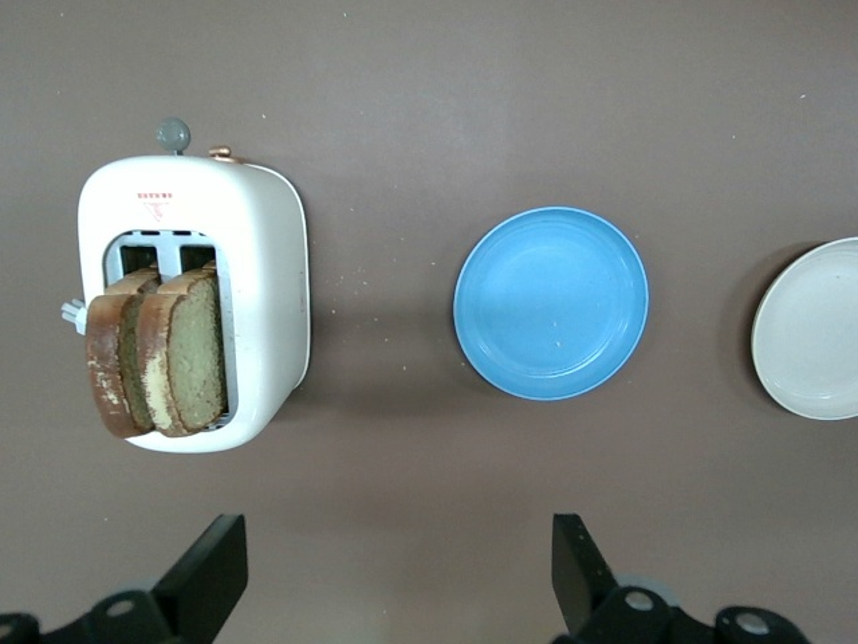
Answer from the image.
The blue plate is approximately 20 cm in width.
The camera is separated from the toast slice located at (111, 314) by 32 cm.
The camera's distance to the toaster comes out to 36 cm.
